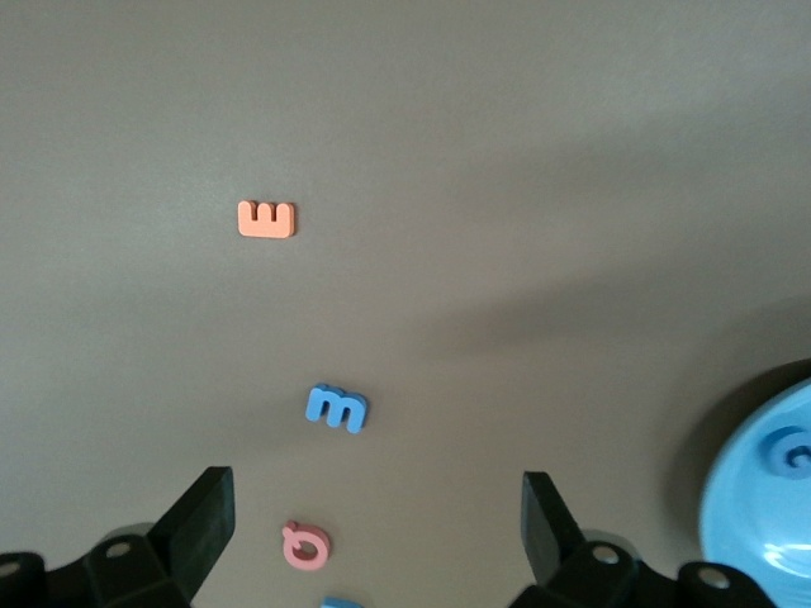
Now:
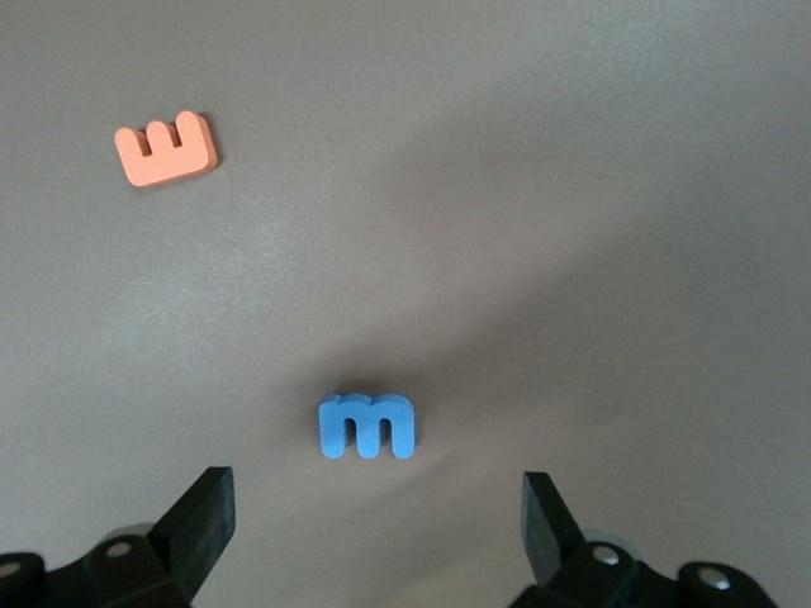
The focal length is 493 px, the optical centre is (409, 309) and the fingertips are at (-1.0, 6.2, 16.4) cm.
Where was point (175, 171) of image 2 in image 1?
[268, 234]
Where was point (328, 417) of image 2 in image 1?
[315, 396]
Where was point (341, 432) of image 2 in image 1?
[320, 407]
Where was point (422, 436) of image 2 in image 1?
[367, 422]
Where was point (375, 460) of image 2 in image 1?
[336, 429]
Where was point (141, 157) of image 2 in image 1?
[250, 220]
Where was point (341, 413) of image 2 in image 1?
[323, 396]
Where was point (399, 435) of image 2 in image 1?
[353, 419]
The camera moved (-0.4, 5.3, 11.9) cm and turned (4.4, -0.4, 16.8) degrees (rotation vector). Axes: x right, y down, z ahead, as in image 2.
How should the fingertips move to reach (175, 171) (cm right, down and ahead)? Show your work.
Match in image 1: (268, 234)
Lens distortion: small
With the camera's turn undone = (268, 234) rotated by (-4.4, 0.4, -16.8) degrees = (262, 315)
Parallax in y = 315 - 171 = 144 px
Pixels from centre = 315 - 309 = 6 px
Depth = (focal length * move down - pixels from centre * move ahead) / parallax = (493 * 5.3 - 6 * 11.9) / 144 = (2612.9 - 71.4) / 144 = 2541.5 / 144 = 17.6 cm
Right of the camera = (x - centre x) * depth / focal length = (175 - 409) * 17.6 / 493 = -8.4 cm
Down from the camera = (y - centre y) * depth / focal length = (171 - 309) * 17.6 / 493 = -4.9 cm
Offset = (right, down, depth) - fingertips = (-8.4, -4.9, 17.6) - (-1.0, 6.2, 16.4) = (-7.4, -11.1, 1.2) cm
Is that point where the fingertips would close? no
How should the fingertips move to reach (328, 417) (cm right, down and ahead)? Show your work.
Match in image 1: (315, 396)
Lens distortion: small
With the camera's turn undone = (315, 396) rotated by (-4.4, 0.4, -16.8) degrees = (352, 459)
Parallax in y = 459 - 417 = 42 px
Pixels from centre = 459 - 309 = 150 px
Depth = (focal length * move down - pixels from centre * move ahead) / parallax = (493 * 5.3 - 150 * 11.9) / 42 = (2612.9 - 1785) / 42 = 827.9 / 42 = 19.7 cm
Right of the camera = (x - centre x) * depth / focal length = (328 - 409) * 19.7 / 493 = -3.2 cm
Down from the camera = (y - centre y) * depth / focal length = (417 - 309) * 19.7 / 493 = 4.3 cm
Offset = (right, down, depth) - fingertips = (-3.2, 4.3, 19.7) - (-1.0, 6.2, 16.4) = (-2.2, -1.9, 3.3) cm
Is that point where the fingertips would close? no
